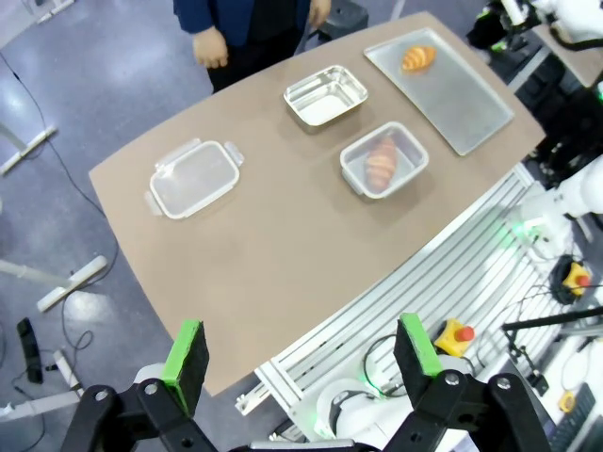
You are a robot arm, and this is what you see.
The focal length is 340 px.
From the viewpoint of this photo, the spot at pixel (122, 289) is 149 centimeters away.
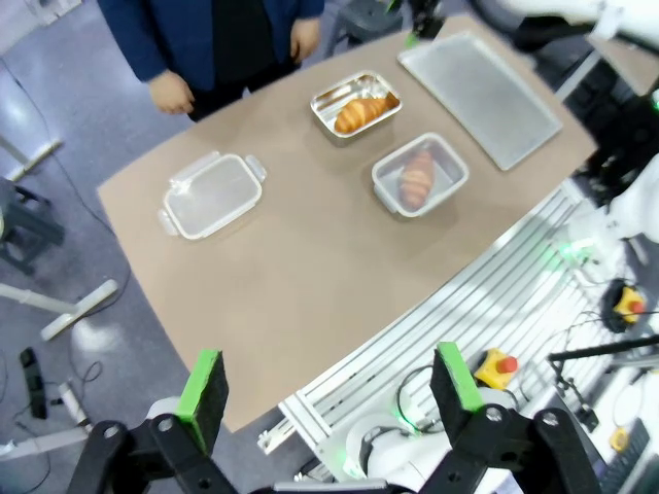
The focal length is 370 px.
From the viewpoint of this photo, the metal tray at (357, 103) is 77 centimeters away.
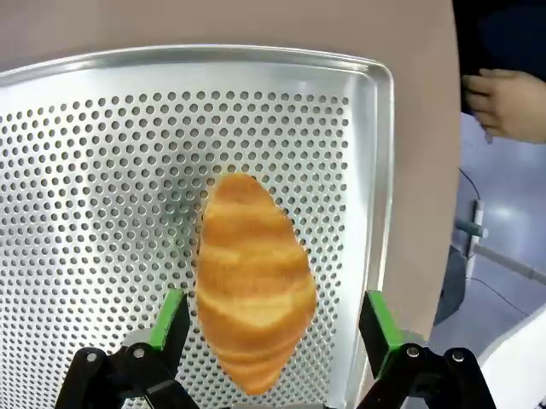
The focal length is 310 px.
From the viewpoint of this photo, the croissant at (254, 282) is 15 centimeters away.
